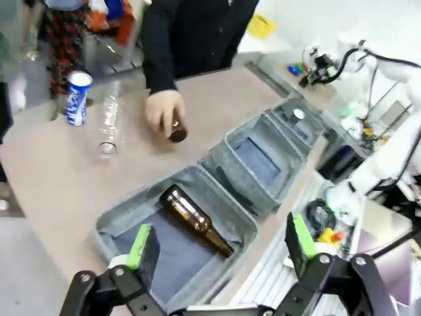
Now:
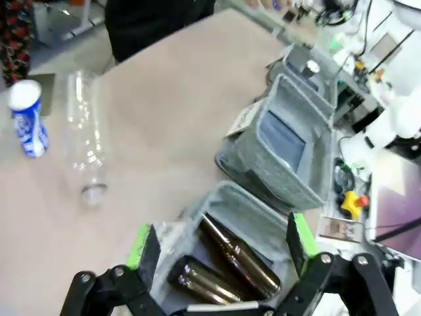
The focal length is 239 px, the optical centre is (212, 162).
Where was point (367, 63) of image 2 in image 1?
[375, 130]
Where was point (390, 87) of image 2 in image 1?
hidden
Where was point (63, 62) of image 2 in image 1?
[102, 92]
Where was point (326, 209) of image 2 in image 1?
hidden
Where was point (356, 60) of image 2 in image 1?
[365, 127]
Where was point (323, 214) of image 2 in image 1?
hidden
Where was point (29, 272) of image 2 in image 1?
[43, 187]
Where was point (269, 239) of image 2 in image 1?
[226, 223]
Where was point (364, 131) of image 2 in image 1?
[348, 178]
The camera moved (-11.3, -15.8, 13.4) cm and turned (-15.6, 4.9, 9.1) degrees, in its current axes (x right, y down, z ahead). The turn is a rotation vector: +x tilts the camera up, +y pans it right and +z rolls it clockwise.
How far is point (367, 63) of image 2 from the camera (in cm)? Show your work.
Same point in image 1: (375, 130)
Lens distortion: too large to triangulate
Depth: about 186.3 cm
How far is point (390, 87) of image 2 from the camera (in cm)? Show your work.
Same point in image 1: hidden, so can't triangulate
Depth: about 181.9 cm
